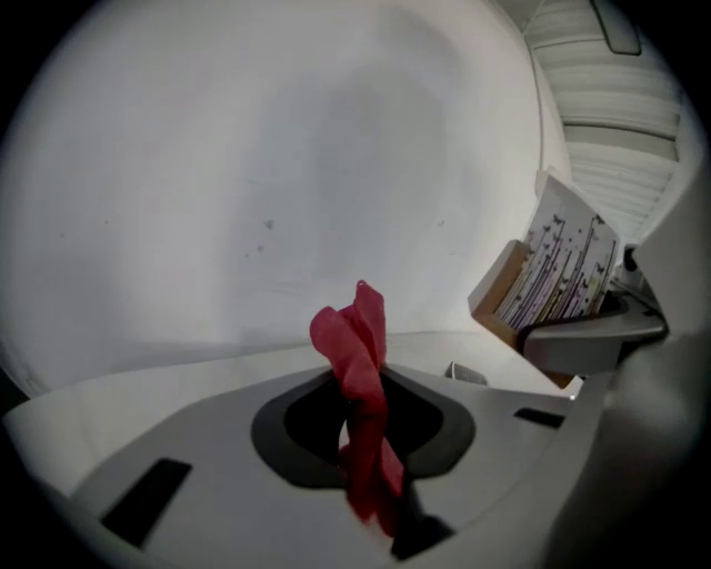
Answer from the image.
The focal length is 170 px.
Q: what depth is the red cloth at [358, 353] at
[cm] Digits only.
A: 9.4
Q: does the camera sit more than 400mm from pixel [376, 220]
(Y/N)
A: N
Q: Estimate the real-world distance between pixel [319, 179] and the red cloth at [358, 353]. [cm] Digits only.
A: 16.5
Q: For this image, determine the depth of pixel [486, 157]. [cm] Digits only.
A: 22.2
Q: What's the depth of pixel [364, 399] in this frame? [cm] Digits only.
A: 8.5
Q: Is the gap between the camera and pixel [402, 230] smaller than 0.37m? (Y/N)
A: Y
